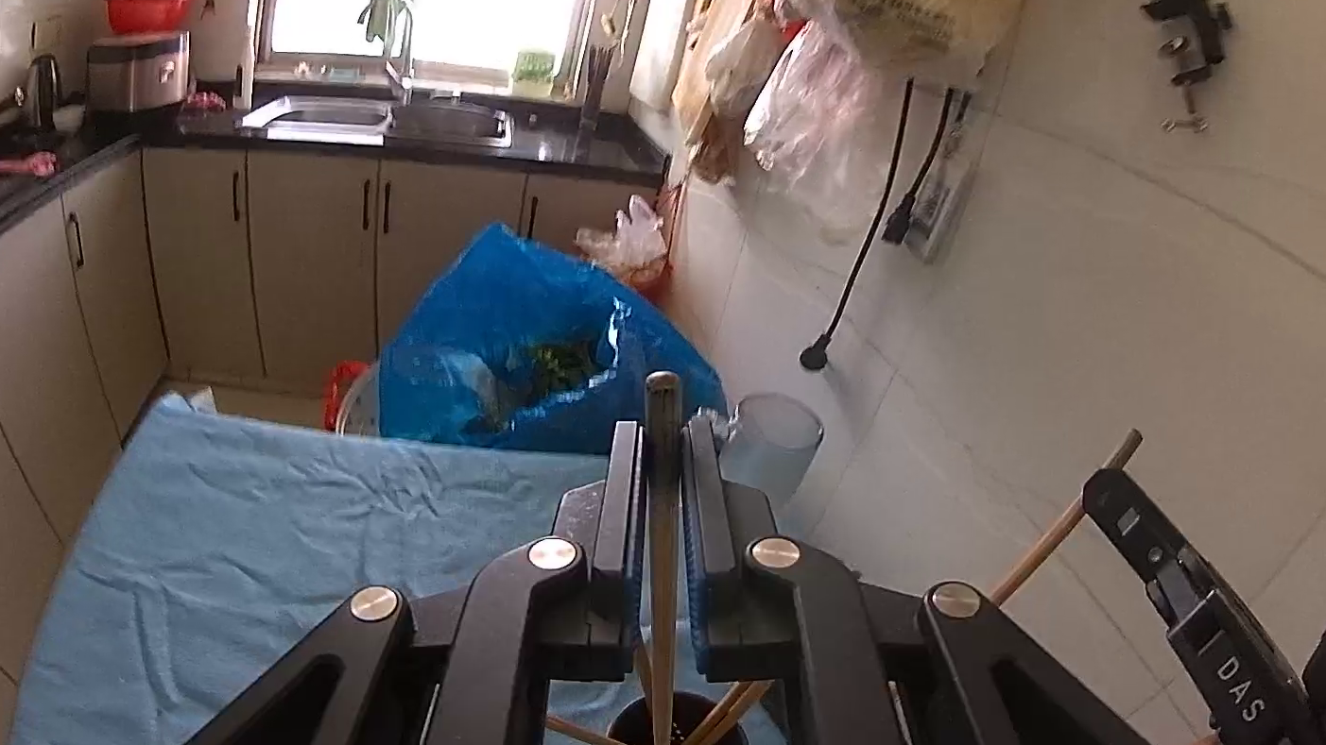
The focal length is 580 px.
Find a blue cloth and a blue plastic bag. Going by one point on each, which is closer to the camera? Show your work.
Blue cloth: at (226, 565), depth: about 33.6 cm
Blue plastic bag: at (519, 357), depth: about 82.4 cm
Compare the depths: 33.6 < 82.4
Closer: blue cloth
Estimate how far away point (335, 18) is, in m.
1.59
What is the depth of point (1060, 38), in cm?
39.9
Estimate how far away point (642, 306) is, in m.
0.83
